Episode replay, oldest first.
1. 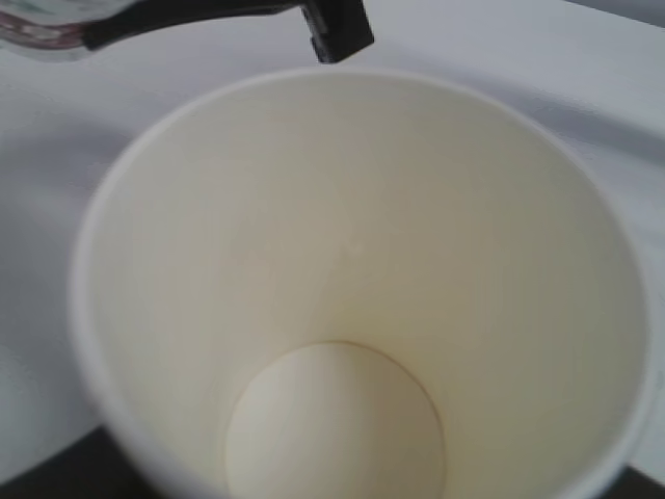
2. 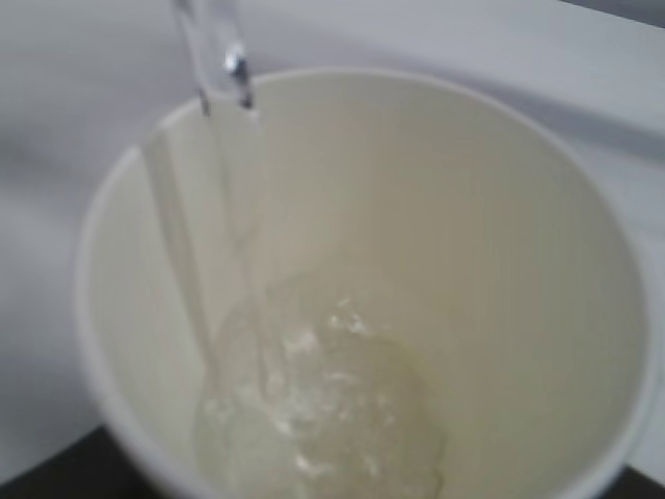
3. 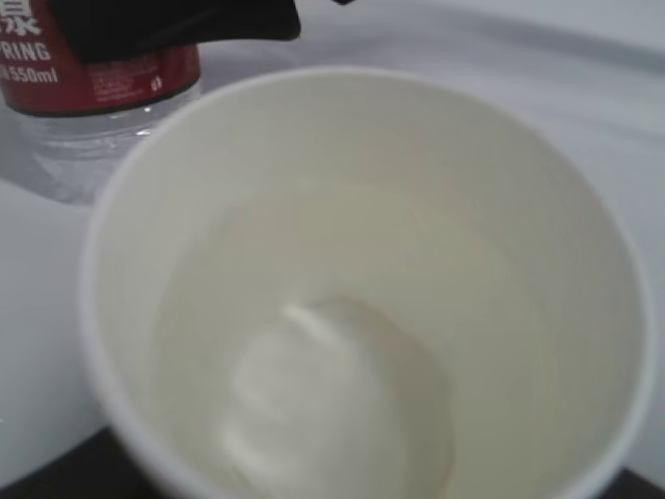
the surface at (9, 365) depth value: 14.5 cm
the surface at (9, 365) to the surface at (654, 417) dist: 18.3 cm
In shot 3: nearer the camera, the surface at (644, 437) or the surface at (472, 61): the surface at (644, 437)
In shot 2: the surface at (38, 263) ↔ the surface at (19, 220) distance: 3.2 cm
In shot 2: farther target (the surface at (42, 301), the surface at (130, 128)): the surface at (130, 128)
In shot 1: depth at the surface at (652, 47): 52.3 cm
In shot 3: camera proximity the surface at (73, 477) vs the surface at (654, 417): the surface at (73, 477)
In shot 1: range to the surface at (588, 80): 45.2 cm
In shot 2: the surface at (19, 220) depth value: 25.2 cm
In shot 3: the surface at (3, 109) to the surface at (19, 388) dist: 16.5 cm
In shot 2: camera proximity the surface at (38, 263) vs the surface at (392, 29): the surface at (38, 263)
